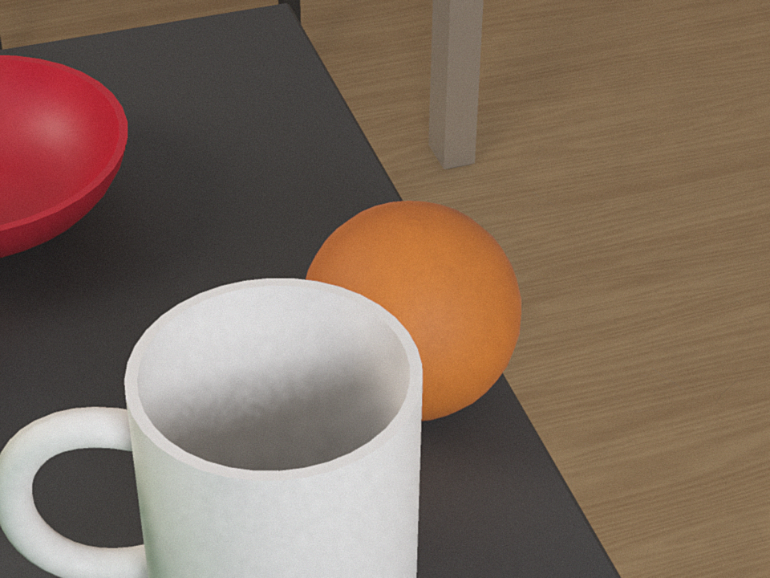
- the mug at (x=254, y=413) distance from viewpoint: 45.9 centimetres
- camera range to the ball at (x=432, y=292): 47.5 centimetres
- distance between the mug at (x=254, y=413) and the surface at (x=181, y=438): 2.3 centimetres
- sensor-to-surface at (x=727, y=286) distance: 186.5 centimetres
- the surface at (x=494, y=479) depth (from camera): 50.0 centimetres
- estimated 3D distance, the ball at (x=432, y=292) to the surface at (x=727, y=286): 143.7 centimetres
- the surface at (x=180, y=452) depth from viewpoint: 38.5 centimetres
